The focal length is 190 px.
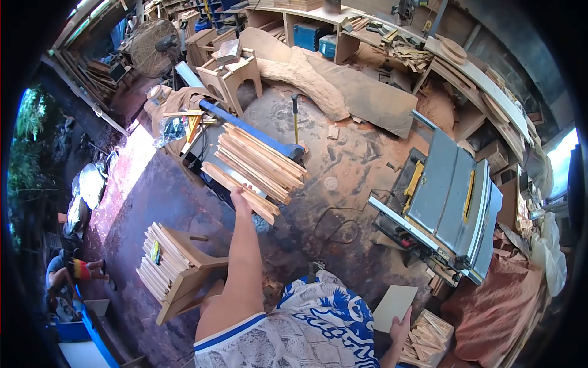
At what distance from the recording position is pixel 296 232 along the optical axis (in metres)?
1.54

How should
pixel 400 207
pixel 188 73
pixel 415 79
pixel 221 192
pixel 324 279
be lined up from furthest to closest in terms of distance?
pixel 415 79, pixel 188 73, pixel 221 192, pixel 400 207, pixel 324 279

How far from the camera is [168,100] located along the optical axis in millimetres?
1001

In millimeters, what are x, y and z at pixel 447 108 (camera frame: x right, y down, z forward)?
(1604, -893, 1354)

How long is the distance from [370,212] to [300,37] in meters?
2.23

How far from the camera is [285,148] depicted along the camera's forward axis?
72.0 cm

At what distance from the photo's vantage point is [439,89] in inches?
57.04

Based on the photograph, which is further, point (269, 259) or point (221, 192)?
point (269, 259)

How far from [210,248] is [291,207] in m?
0.84

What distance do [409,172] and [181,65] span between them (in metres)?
2.23

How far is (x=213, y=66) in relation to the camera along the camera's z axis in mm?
1666

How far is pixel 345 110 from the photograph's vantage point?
5.953 feet

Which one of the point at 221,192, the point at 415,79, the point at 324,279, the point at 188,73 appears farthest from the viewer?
the point at 415,79

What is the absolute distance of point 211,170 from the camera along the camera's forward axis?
0.72 m

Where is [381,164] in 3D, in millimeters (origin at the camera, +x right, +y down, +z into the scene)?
(861, -286, 1745)

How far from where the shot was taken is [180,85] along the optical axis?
199.4 centimetres

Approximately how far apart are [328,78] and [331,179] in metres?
1.10

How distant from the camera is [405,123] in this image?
5.025 ft

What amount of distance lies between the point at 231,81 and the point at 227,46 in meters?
0.42

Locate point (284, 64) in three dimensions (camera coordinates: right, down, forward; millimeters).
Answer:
(-133, -1458, 1767)

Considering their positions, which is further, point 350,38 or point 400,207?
point 350,38

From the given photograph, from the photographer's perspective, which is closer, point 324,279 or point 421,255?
point 324,279

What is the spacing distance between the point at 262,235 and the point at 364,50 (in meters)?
2.83
